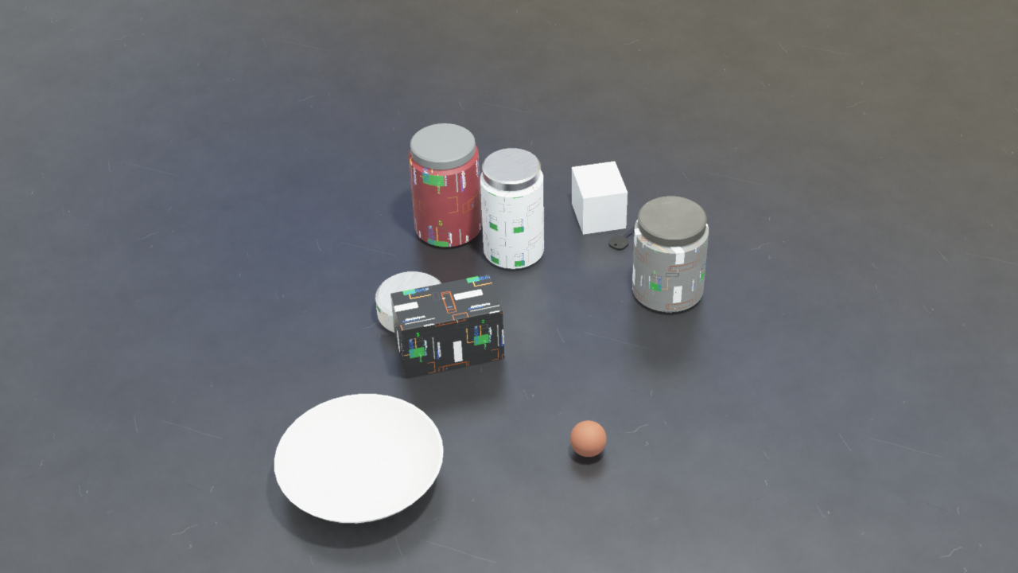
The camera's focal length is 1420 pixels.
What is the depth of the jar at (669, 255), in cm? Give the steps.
Real size ≈ 14.0 cm
Edges: (666, 311), (673, 196)
Size in the image = √((673 - 666)² + (311 - 196)²) = 115 px
Distance from the camera = focal length × real size / size in the image = 1420 × 14.0 / 115 = 172.9 cm
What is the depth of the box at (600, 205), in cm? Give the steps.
Real size ≈ 8.7 cm
Edges: (594, 165), (604, 231)
Size in the image = √((604 - 594)² + (231 - 165)²) = 67 px
Distance from the camera = focal length × real size / size in the image = 1420 × 8.7 / 67 = 184.4 cm
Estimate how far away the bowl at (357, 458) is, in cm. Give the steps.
Real size ≈ 18.0 cm
Edges: (275, 458), (441, 458)
Size in the image = 441 - 275 = 166 px
Distance from the camera = focal length × real size / size in the image = 1420 × 18.0 / 166 = 154.0 cm
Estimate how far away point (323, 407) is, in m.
1.592
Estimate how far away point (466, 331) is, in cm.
164.8
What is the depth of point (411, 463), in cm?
156.6
